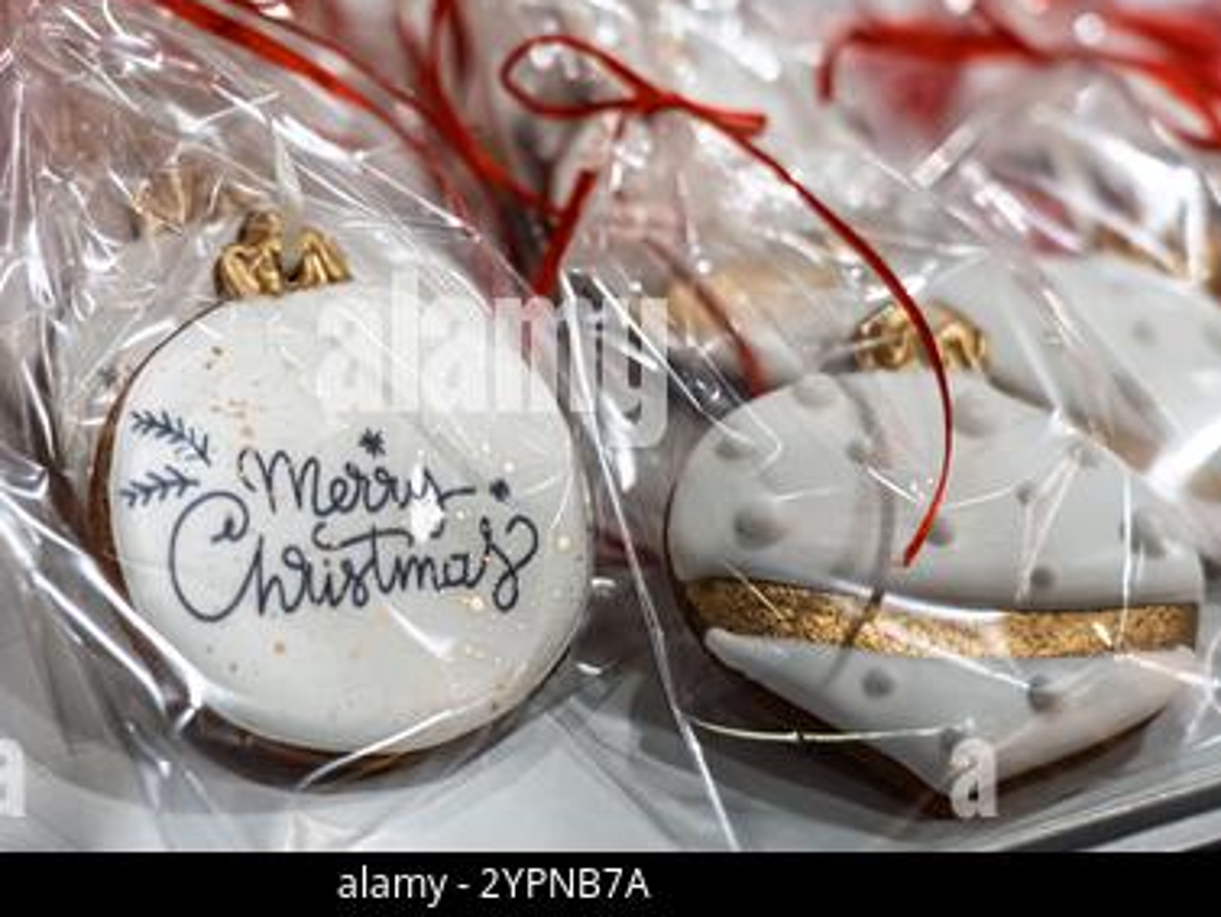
Question: At what distance from the camera does the cellophane wrapper at (76, 413) appear? Give it in mm. Leave out the unit.
Answer: 409

Question: camera to the gingerbread cookie at (344, 516) distance pls
Give it in mm. Leave out the unit.
Answer: 400

Question: At what distance from the camera does the white iced cookie at (979, 601) appear? Give it in mm. Leave out the unit.
Answer: 405

Question: Looking at this photo, what's the depth of the surface at (202, 571)? Give it in mm. Leave out the unit.
Answer: 396

Question: Can you tell how far the surface at (306, 458) is from the camera? Give it in mm. Leave out the unit.
Answer: 402

Question: How far is the surface at (406, 286) from me, looking through this camera? Give it in mm. Leave out the unit.
Answer: 421

